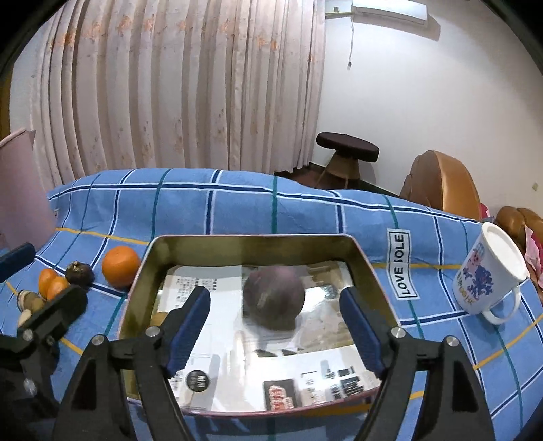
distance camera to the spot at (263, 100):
134.5cm
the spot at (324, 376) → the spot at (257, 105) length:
162.3cm
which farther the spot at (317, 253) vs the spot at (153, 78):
the spot at (153, 78)
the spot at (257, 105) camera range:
134.2cm
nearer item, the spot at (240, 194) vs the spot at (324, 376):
the spot at (324, 376)
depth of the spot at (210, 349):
14.4cm
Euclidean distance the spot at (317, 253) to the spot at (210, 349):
14.0cm
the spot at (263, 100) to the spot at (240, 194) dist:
147.0cm
